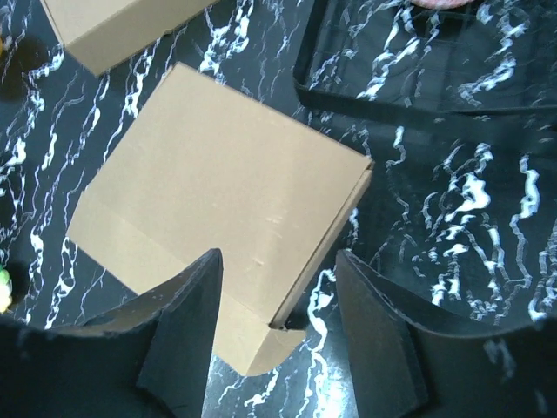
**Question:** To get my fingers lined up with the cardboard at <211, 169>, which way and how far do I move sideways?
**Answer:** To be in line with the cardboard at <211, 169>, the fingertips should slide 7.0 cm to the left.

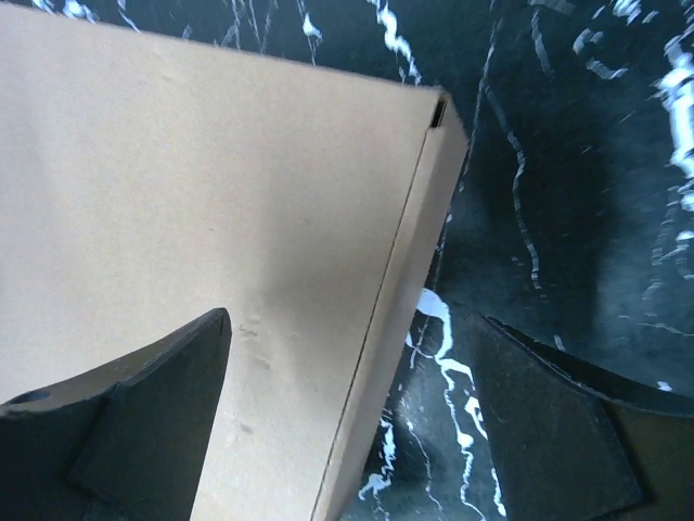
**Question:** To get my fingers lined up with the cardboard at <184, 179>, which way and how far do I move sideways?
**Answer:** To be in line with the cardboard at <184, 179>, the fingertips should slide 6.1 cm to the left.

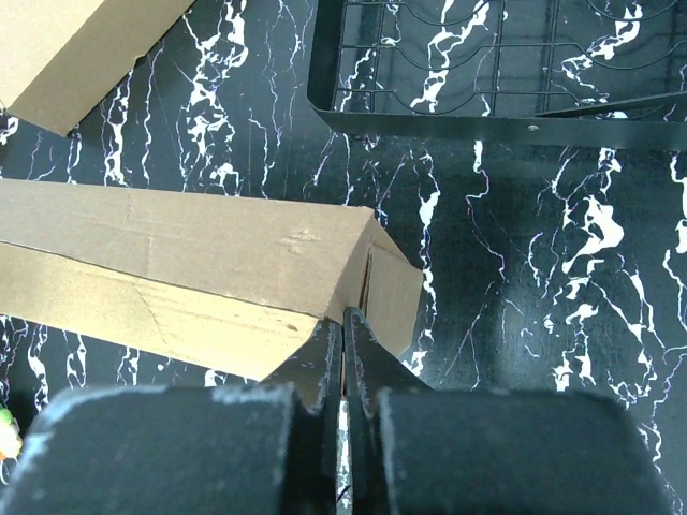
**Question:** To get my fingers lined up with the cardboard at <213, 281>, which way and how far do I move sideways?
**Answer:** To be in line with the cardboard at <213, 281>, the fingertips should slide 4.8 cm to the left.

